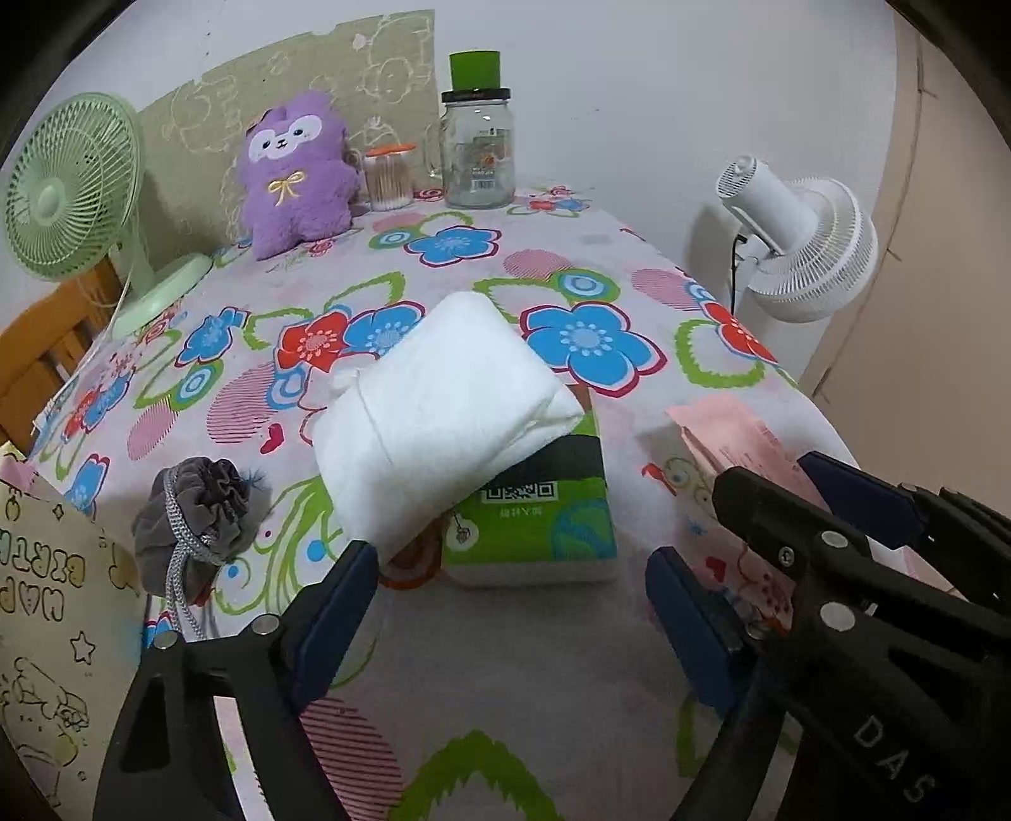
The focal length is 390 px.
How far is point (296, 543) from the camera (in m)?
0.136
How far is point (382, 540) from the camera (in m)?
0.119
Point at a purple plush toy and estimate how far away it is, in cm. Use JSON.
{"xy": [291, 170], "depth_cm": 28.8}
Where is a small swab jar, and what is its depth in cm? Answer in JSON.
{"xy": [388, 177], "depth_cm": 36.5}
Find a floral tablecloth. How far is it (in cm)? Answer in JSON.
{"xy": [569, 266], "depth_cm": 27.4}
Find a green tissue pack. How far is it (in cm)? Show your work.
Position in the image: (538, 517)
Edge pixels: (454, 510), (607, 485)
Size in pixels = √((607 − 454)² + (510 − 485)²) = 155 px
Physical size ≈ 4.8 cm
Depth = focal length × physical size / size in pixels = 390 × 4.8 / 155 = 12.1 cm
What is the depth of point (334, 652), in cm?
7.5
